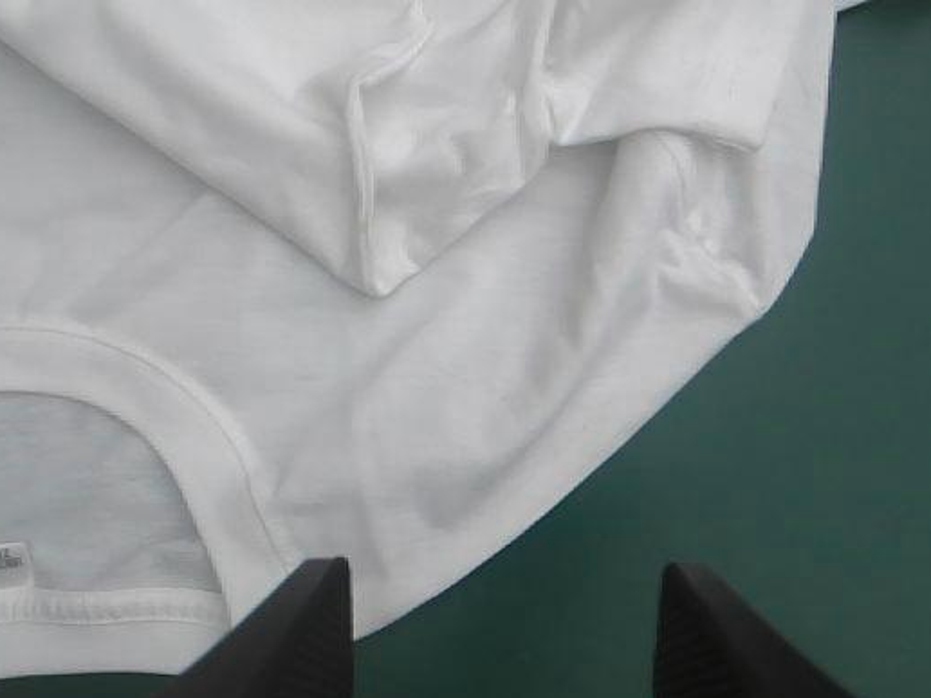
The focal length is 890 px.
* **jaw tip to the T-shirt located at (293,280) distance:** 18 cm
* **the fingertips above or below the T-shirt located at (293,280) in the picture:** below
